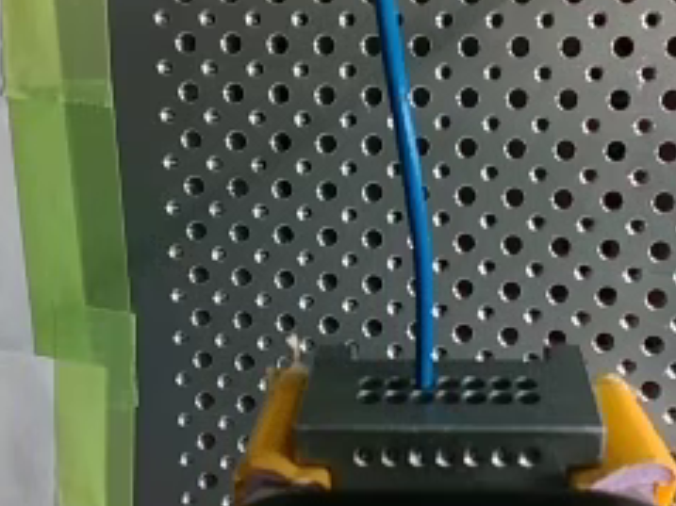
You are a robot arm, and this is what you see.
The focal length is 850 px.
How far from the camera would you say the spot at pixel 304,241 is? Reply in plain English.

It's 37.5 cm away.

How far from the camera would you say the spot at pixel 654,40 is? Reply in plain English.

It's 32.1 cm away.

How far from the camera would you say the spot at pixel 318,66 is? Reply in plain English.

It's 35.9 cm away.

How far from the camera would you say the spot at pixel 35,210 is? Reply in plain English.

It's 40.8 cm away.

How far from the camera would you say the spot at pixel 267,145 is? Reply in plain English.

It's 37.2 cm away.

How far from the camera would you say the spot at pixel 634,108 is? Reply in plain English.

It's 32.7 cm away.

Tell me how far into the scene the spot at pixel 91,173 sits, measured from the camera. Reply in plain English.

Its depth is about 39.7 cm.

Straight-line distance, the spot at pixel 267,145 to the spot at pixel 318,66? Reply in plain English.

It comes to 4.0 cm.

